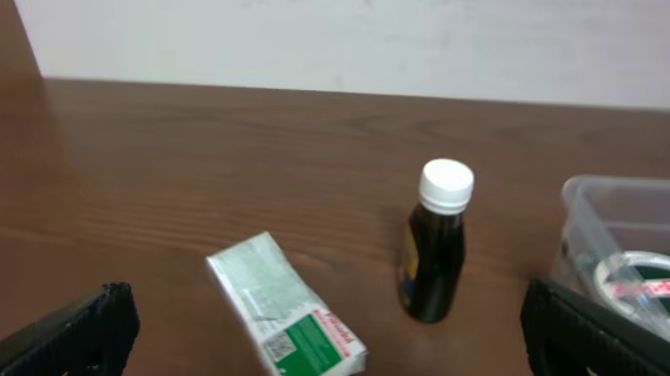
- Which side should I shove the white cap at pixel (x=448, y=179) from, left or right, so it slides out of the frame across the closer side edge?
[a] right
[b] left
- [b] left
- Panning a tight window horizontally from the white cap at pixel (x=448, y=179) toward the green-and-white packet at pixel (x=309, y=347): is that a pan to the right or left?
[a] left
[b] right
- [a] left
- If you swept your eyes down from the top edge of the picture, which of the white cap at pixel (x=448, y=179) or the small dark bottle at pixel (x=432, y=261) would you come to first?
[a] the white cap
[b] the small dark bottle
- [a] the white cap
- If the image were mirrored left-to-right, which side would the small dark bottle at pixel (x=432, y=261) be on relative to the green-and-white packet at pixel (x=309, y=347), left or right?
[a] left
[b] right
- [a] left
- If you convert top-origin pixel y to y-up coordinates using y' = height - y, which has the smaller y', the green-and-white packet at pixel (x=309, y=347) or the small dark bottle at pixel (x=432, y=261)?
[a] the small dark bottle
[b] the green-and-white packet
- [b] the green-and-white packet
